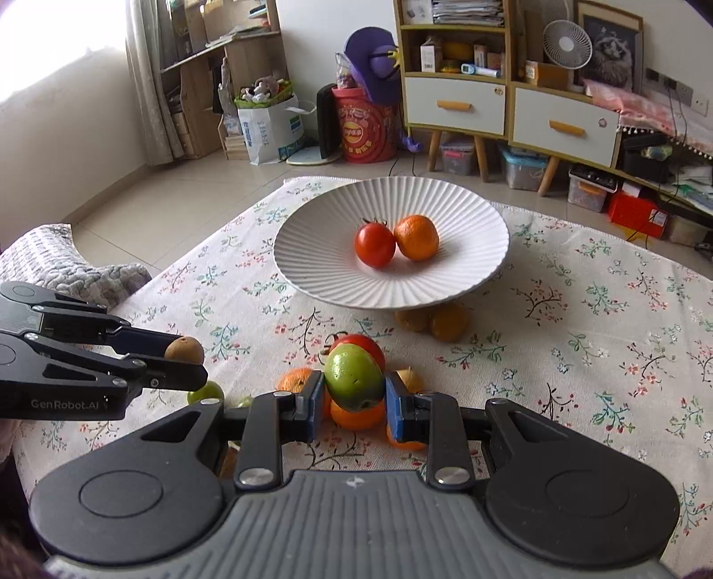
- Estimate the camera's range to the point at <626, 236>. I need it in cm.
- It's 81.0 centimeters away.
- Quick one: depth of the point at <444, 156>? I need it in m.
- It's 1.145 meters away.
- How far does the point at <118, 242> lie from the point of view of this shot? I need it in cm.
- The camera is 118.5 centimeters from the point at <118, 242>.
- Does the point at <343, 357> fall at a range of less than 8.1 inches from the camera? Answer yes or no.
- yes
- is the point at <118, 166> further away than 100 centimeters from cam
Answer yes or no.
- yes
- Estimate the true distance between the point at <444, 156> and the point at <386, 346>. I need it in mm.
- It comes to 1121 millimeters.
